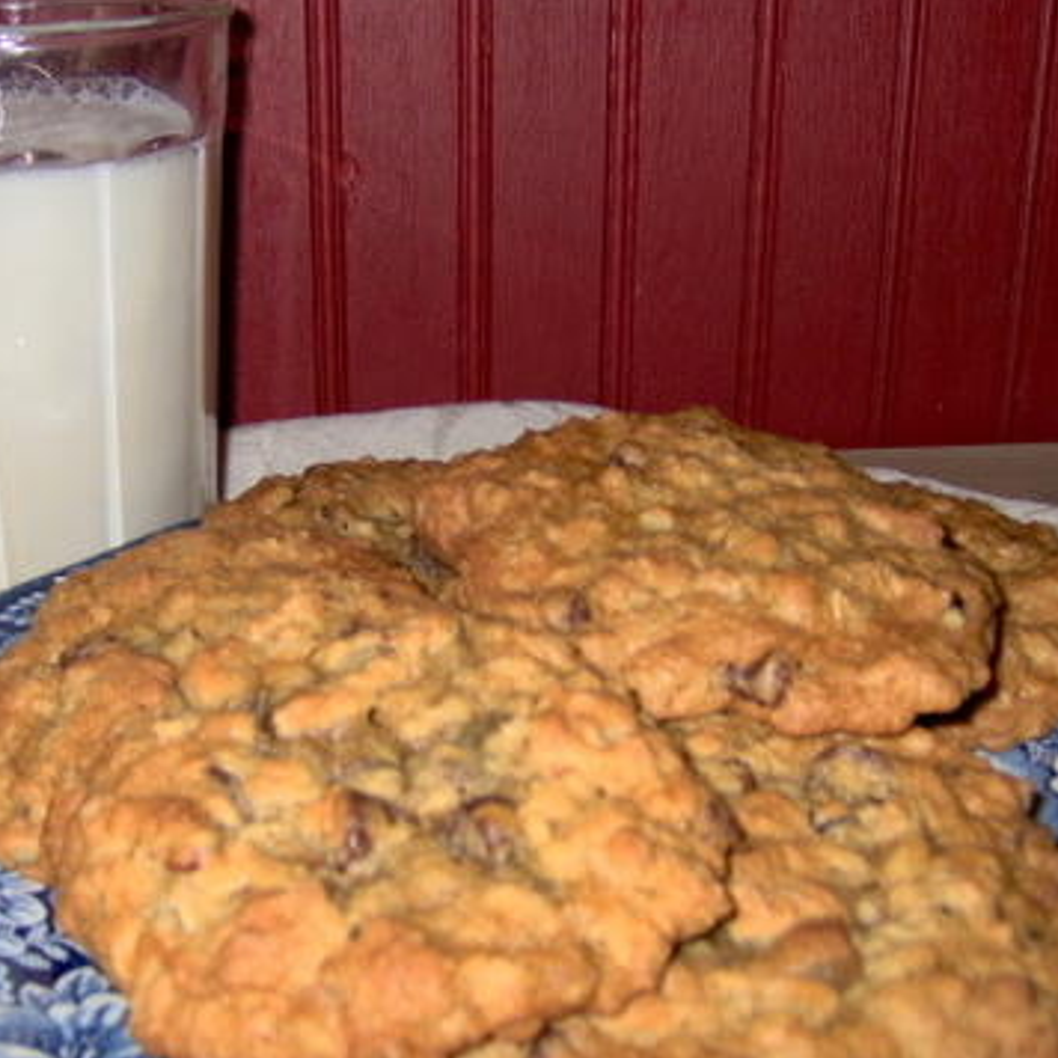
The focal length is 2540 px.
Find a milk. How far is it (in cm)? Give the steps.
Position in the image: (22, 325)
Edge pixels: (22, 87), (28, 575)
Apparent size = √((28 − 22)² + (575 − 87)²) = 488 px
Actual size ≈ 9.3 cm
Depth = focal length × actual size / apparent size = 2540 × 9.3 / 488 = 48.4 cm
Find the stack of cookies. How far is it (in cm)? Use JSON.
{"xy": [578, 786], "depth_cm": 34.1}
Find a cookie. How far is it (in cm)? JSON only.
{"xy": [331, 809], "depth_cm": 33.6}
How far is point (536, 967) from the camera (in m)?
0.317
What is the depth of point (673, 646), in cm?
36.8
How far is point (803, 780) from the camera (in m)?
0.364
